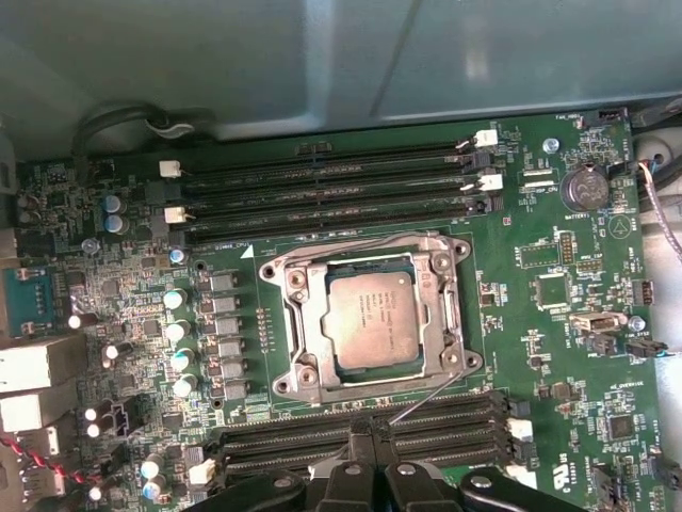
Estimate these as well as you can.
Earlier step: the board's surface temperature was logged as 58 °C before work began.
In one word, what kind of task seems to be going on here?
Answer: Assembly
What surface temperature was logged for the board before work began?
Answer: The logged surface temperature was 58 °C.
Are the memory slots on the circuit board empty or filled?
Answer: Empty
Check: the thin metal locking lever at (432, 396) nearer than 94 millimetres to camera? (yes/no)
Answer: No
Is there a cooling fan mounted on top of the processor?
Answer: No, there isn't.
